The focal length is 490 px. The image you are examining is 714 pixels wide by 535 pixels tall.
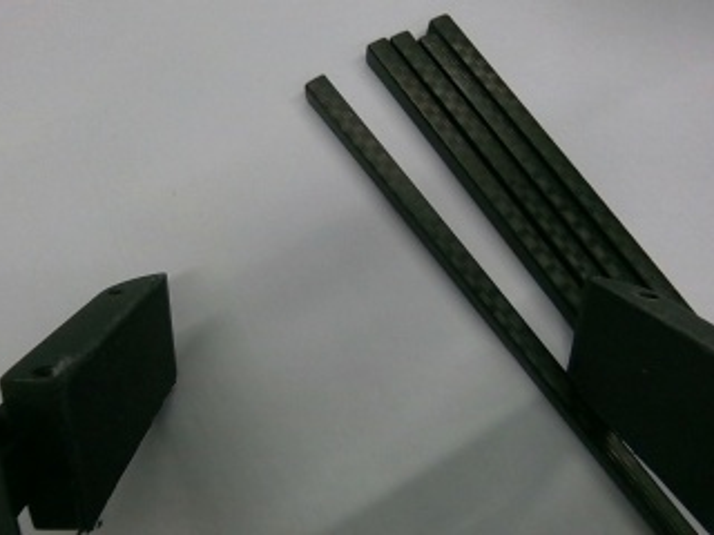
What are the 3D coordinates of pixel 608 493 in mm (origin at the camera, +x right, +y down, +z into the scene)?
(49, 45, 97)

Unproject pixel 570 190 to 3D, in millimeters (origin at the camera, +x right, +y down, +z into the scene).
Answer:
(50, -18, 116)

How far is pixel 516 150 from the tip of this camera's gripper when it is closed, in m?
0.051

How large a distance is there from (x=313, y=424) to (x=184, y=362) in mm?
30

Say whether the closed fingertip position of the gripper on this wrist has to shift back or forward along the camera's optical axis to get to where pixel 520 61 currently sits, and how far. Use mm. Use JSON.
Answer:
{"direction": "forward", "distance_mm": 21}

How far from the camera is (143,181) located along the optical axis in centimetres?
11.6

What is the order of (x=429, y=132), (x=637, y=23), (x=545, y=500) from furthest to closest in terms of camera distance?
(x=637, y=23) → (x=429, y=132) → (x=545, y=500)

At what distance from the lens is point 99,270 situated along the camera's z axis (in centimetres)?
10.7

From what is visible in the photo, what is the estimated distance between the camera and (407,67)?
12.5 cm

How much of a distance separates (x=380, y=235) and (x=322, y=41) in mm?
61

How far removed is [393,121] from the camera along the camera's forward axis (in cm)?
12.5

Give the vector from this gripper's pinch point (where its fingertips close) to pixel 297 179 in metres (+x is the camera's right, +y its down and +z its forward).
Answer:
(-0.018, -0.029, 0.004)

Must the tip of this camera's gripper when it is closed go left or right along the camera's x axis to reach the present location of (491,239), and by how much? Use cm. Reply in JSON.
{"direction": "right", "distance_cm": 2.8}

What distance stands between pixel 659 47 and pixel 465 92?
6.2cm

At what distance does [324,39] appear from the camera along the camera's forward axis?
0.134 metres

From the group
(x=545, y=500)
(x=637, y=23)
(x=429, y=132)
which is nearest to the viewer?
(x=545, y=500)

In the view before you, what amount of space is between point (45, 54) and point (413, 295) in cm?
11.9

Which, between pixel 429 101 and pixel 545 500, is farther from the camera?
pixel 429 101

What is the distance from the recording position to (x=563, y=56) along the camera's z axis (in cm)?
13.6

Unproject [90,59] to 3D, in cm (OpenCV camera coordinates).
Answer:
(-7.3, -5.7, 12.8)

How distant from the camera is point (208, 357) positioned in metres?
0.102

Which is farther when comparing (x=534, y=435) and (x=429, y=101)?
(x=429, y=101)

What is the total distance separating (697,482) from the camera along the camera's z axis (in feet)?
0.224

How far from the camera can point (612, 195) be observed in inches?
4.79

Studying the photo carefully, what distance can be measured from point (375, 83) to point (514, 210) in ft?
0.164
